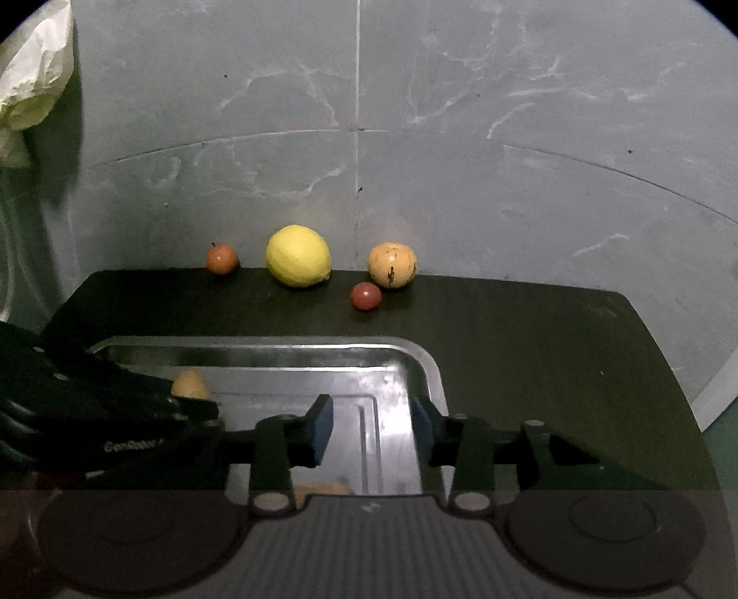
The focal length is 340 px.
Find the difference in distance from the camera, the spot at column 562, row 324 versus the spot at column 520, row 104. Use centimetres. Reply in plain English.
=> Just about 4.9 cm.
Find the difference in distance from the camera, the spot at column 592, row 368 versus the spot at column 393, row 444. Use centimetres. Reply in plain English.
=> Just about 5.1 cm.
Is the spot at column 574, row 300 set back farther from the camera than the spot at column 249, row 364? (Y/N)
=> Y
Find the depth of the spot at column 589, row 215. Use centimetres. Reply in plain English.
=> Roughly 28.9 cm.
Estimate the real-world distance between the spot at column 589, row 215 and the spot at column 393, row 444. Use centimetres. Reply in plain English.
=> I get 29.3 cm.
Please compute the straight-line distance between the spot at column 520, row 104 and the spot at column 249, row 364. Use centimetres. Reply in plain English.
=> Looks like 30.7 cm.
